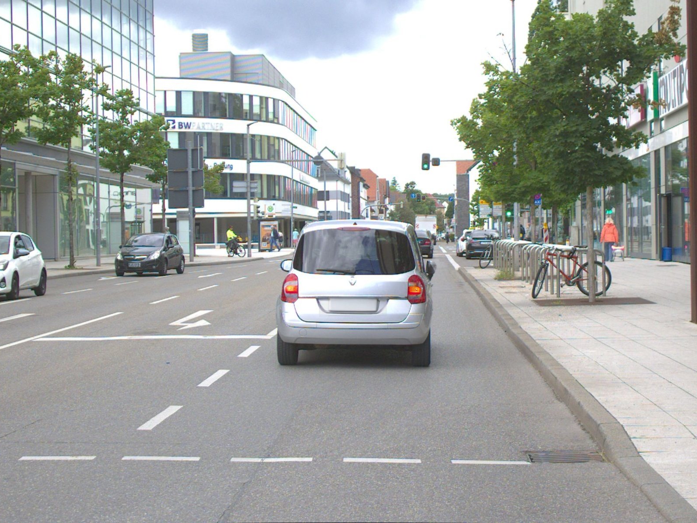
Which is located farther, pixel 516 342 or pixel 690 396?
pixel 516 342

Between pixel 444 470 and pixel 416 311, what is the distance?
19.6 ft

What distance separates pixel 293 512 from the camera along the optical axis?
7963 millimetres

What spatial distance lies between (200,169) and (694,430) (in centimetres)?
6135

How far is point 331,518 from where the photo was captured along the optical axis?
305 inches

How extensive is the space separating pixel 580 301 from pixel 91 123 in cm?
3424

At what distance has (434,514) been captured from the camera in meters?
7.88

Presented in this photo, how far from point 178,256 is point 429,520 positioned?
43.1 m

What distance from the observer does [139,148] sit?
6580cm

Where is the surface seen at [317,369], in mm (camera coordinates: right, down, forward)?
(-317, 1102, 15360)

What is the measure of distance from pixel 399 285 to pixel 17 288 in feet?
60.6

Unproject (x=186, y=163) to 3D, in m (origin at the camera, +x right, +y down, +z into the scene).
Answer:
(-7.67, -4.62, 70.66)

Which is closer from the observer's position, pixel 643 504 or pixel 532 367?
pixel 643 504

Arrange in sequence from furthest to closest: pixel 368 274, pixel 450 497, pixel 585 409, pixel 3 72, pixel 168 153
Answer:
pixel 168 153, pixel 3 72, pixel 368 274, pixel 585 409, pixel 450 497

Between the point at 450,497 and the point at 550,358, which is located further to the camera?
the point at 550,358

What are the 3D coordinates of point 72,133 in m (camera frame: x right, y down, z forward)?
(-10.33, -4.78, 55.88)

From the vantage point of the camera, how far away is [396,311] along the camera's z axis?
15068 mm

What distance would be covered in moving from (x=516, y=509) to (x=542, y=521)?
360 millimetres

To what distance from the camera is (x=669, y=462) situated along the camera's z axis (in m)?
9.31

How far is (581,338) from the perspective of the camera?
18011 millimetres

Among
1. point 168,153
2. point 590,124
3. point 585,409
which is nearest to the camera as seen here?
point 585,409

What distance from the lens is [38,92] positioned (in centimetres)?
4505

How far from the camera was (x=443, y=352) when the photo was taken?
17436mm
